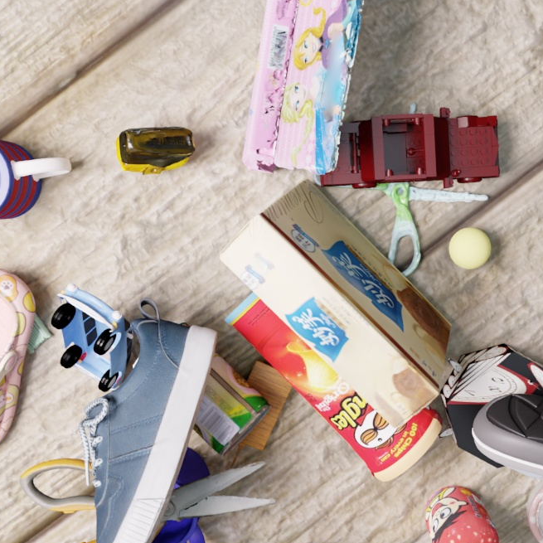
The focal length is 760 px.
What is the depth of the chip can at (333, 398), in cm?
72.0
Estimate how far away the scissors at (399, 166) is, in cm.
73.9
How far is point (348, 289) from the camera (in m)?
0.647
